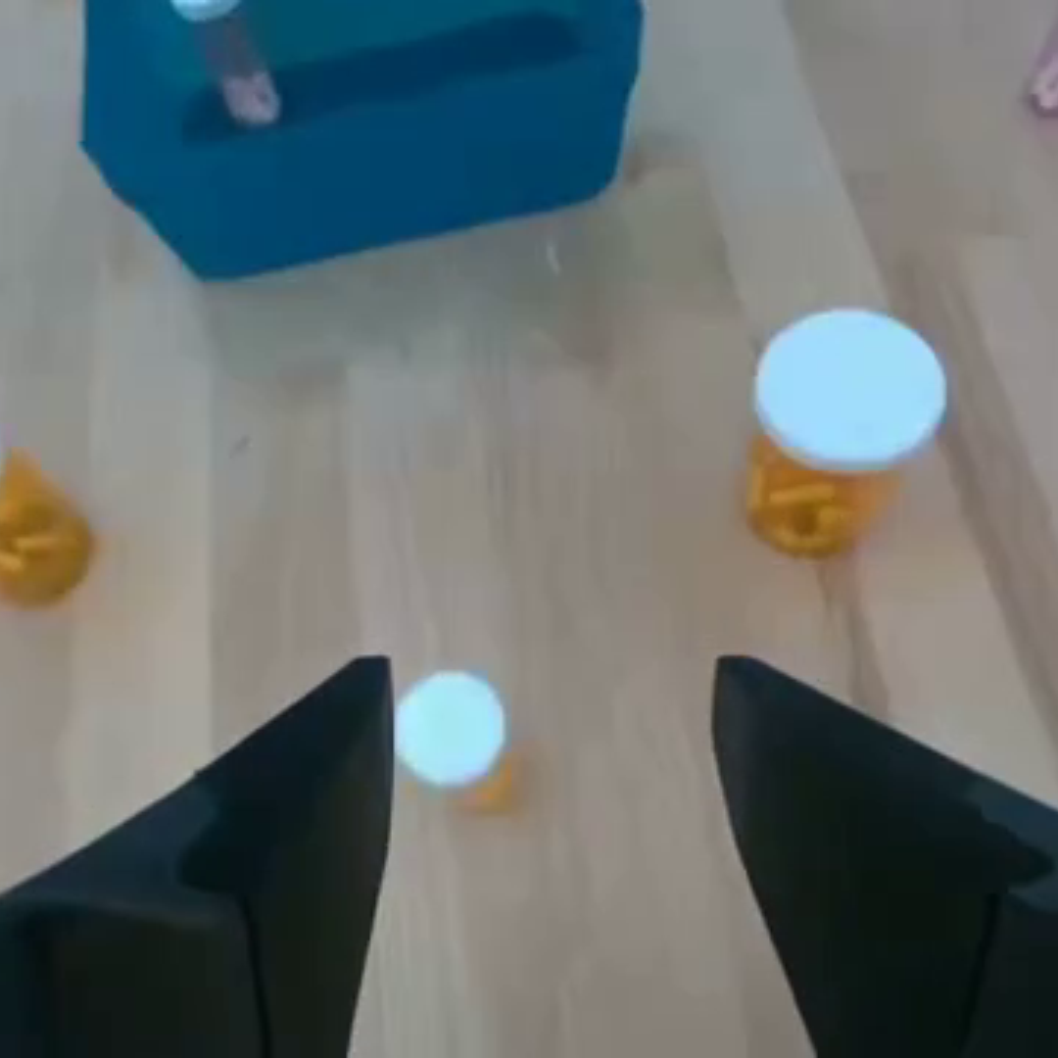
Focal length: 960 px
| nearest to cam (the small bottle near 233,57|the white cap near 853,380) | the white cap |
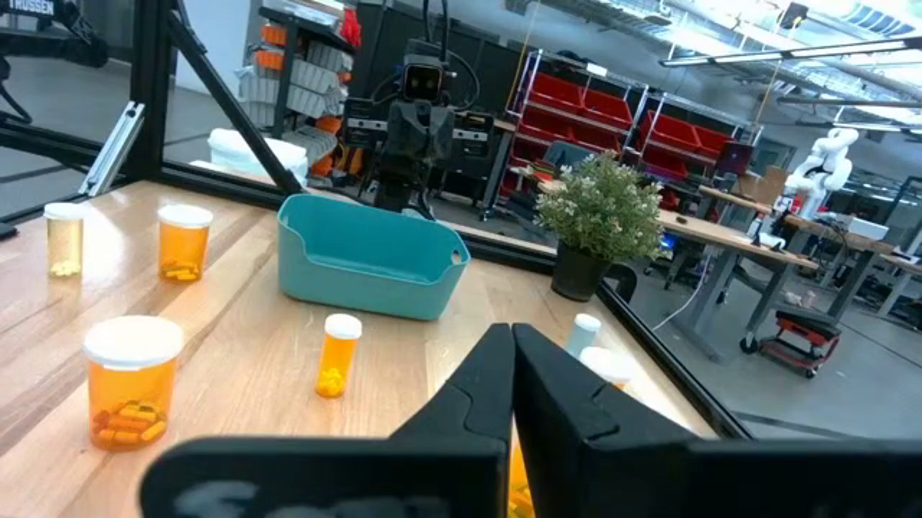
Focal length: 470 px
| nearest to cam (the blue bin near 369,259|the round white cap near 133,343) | the round white cap |
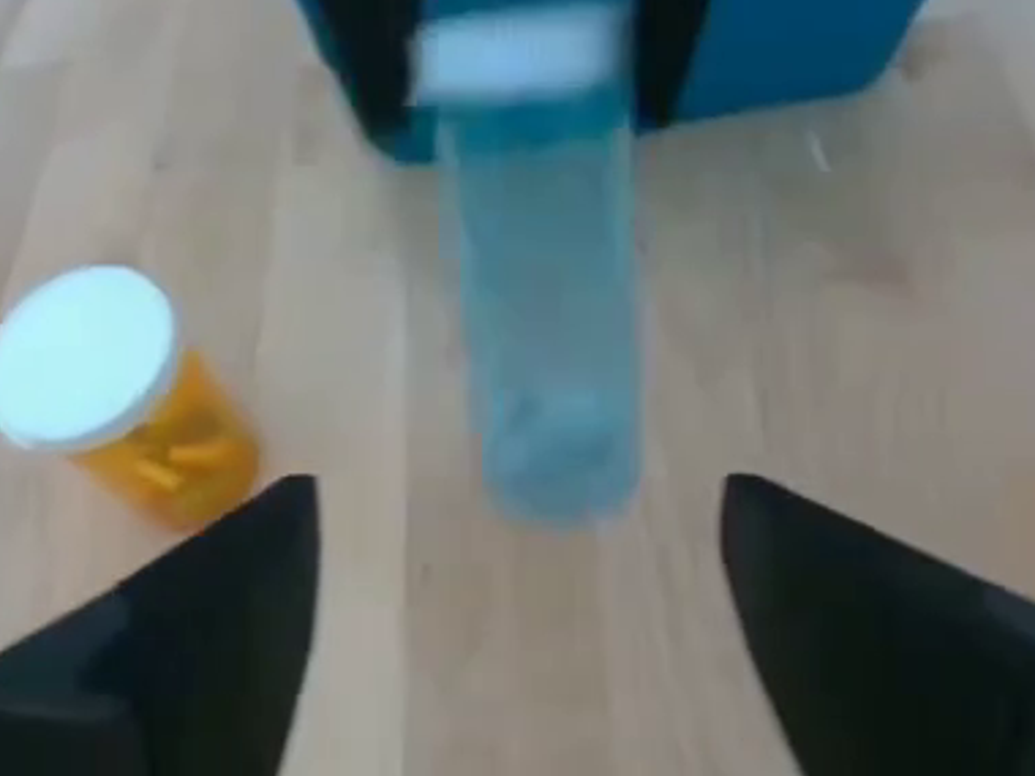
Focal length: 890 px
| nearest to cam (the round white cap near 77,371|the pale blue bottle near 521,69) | the pale blue bottle |
